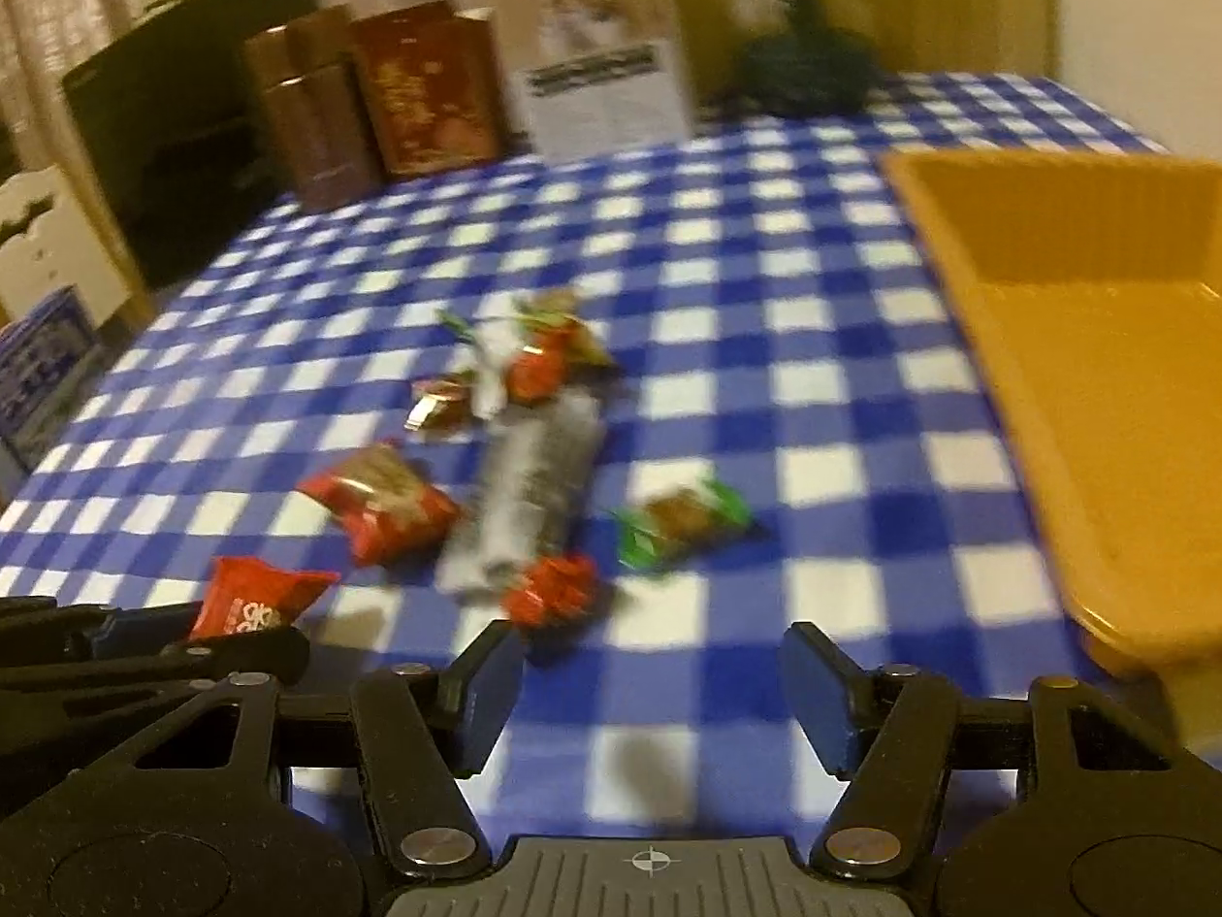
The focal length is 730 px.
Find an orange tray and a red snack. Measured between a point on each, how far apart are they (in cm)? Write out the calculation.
Orange tray: at (1209, 389), depth ≈ 24.1 cm
Red snack: at (557, 590), depth ≈ 21.4 cm
Gap in the image plane ≈ 27.6 cm
Depth gap = 24.1 - 21.4 = 2.7 cm
Total distance = √(gap in the image plane² + depth gap²) = √(27.6² + 2.7²) = 27.7 cm
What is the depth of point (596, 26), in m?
0.495
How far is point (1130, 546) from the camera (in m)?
0.199
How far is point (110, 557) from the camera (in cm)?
29.2
